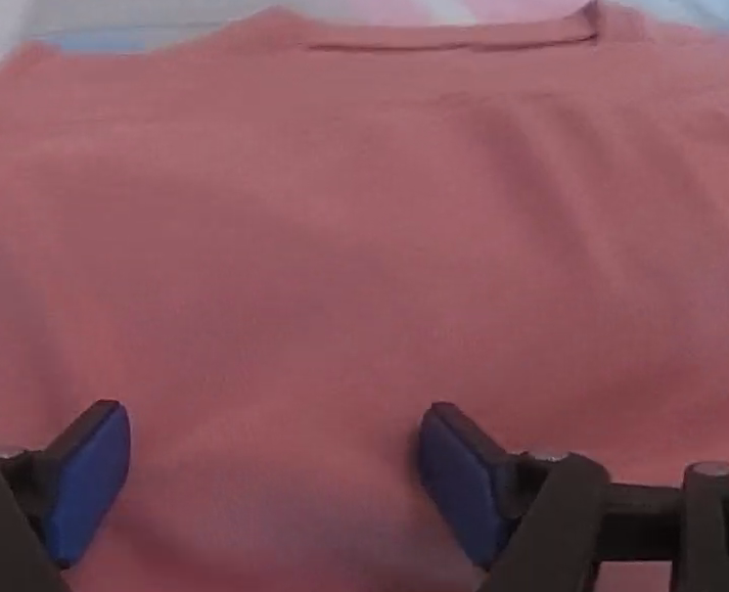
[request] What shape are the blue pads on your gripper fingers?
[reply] They are flat, elongated pads with rounded or angled corners.
[request] Give me the range from the camera to the pink knit sweater at pixel 396,245.
[reply] 21.5cm
[request] Compute the depth of the surface at 58,398 in camera coordinates.
[reply] 16.5cm
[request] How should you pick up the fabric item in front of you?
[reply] Pinch a fold or an edge of it gently between the fingers and lift slowly so it doesn't slip or bunch up.
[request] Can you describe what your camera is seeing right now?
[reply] A reddish-pink piece of cloth, which looks like a garment, is spread out and fills most of the view. Two dark gripper fingers with blue pads reach in from the bottom, and a strip of pale, pastel-coloured material shows along the top edge.
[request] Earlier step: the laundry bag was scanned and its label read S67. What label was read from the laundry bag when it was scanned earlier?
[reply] It was S67.
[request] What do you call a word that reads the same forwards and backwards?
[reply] A word that reads the same in both directions is called a palindrome.
[request] Does the surface at 507,383 lie beyond 9cm of the camera? (yes/no)
[reply] Yes
[request] Which is nearer to the camera, would you say: the surface at 343,485 or the surface at 605,232?
[reply] The surface at 343,485
